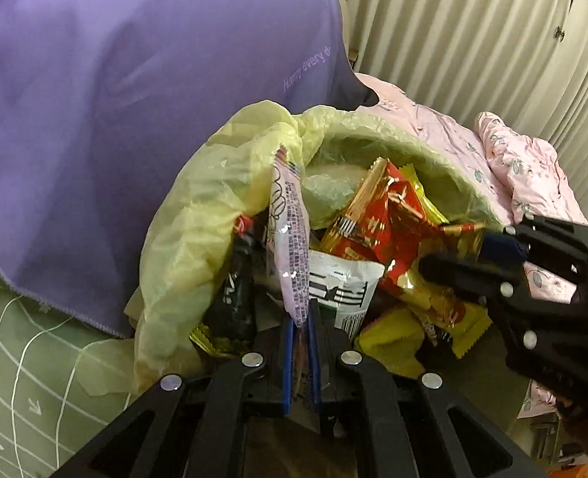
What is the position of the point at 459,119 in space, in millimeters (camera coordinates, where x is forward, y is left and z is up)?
(1427, -1169, 864)

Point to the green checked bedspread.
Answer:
(12, 357)

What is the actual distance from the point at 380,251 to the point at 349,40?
175.6 centimetres

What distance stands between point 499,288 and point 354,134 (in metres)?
0.110

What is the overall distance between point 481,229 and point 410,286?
0.051 metres

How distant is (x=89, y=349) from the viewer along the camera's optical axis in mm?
138

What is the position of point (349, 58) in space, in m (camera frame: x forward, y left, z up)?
(1.347, -0.347, 1.166)

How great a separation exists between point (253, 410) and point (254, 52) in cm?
35.1

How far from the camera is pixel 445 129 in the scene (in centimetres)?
105.7

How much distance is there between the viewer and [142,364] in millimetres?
79

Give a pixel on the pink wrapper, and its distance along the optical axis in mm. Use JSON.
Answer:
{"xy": [288, 239], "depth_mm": 102}

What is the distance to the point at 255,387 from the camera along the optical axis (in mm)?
67

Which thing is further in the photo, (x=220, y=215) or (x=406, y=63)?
(x=406, y=63)

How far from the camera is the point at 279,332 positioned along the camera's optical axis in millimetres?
92

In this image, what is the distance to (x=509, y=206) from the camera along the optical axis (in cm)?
77.8

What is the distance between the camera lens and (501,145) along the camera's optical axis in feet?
3.032

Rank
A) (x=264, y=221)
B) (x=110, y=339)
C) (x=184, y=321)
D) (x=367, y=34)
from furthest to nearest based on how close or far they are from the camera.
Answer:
1. (x=367, y=34)
2. (x=110, y=339)
3. (x=264, y=221)
4. (x=184, y=321)

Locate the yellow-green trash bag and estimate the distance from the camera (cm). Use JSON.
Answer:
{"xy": [181, 230], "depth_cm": 9.4}

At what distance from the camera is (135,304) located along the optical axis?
169mm

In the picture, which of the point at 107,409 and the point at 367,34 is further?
the point at 367,34
